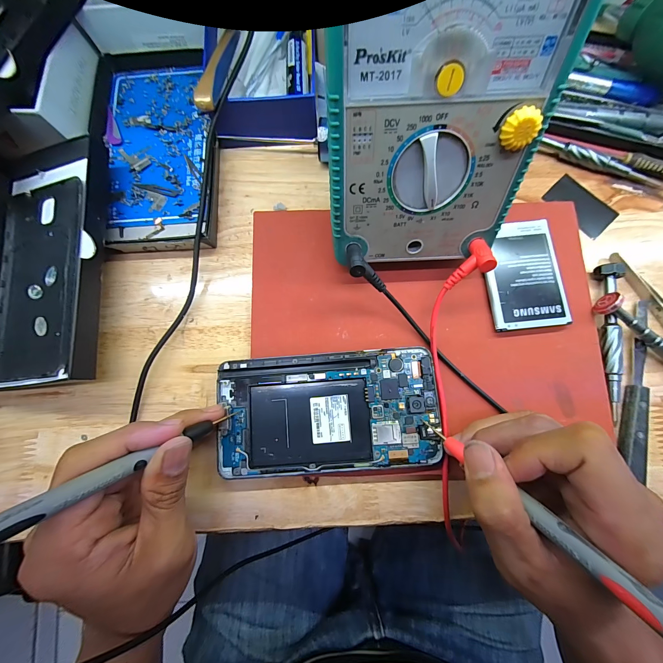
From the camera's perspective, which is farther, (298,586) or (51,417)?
(298,586)

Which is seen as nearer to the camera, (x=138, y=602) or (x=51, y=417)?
(x=138, y=602)

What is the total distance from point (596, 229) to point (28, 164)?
18.66 inches

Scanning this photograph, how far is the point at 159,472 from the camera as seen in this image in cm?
14.8

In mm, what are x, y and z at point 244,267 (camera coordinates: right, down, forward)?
(-69, -50, 231)

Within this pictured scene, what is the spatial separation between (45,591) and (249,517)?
0.10m

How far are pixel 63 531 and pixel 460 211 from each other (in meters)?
0.25

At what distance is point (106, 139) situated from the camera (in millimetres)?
245

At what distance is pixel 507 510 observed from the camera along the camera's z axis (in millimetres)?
132

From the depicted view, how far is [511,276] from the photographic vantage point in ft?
0.69

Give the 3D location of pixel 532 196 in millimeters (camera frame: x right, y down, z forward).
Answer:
(161, -108, 235)

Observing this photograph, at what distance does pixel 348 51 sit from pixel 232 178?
150mm

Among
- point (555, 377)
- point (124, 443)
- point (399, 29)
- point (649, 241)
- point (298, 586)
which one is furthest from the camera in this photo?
point (298, 586)

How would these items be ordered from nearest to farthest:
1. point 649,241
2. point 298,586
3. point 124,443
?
1. point 124,443
2. point 649,241
3. point 298,586

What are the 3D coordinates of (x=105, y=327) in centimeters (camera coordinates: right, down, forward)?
(-17.1, -0.3, 22.3)

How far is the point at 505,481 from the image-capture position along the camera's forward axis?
140 mm

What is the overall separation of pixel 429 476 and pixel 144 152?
33.3cm

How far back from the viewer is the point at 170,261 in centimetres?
23.2

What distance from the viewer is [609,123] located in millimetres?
229

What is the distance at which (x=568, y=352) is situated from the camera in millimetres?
206

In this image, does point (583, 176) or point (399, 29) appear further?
point (583, 176)

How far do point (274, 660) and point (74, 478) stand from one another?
1.013ft

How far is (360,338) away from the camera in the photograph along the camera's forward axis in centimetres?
21.1
